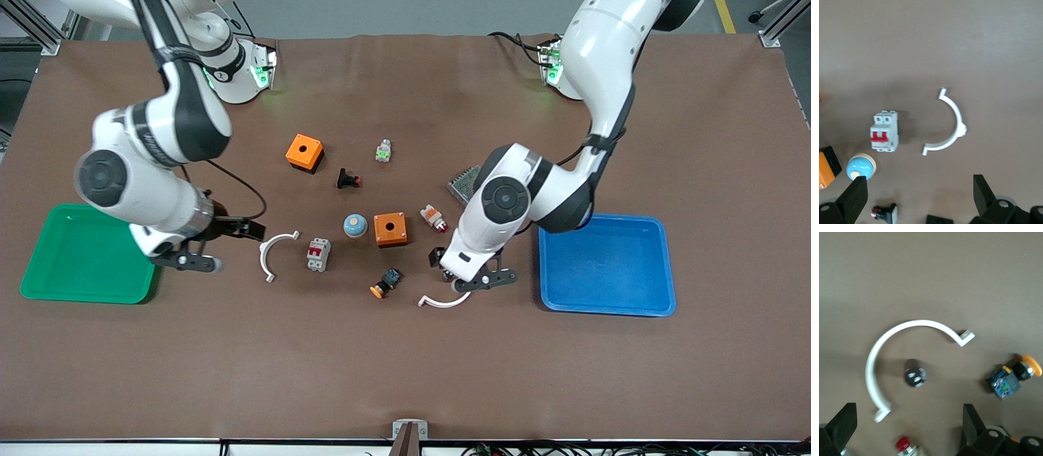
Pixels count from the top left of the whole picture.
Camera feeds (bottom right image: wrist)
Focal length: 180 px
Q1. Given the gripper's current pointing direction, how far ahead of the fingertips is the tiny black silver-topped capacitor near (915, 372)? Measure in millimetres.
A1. Approx. 84 millimetres.

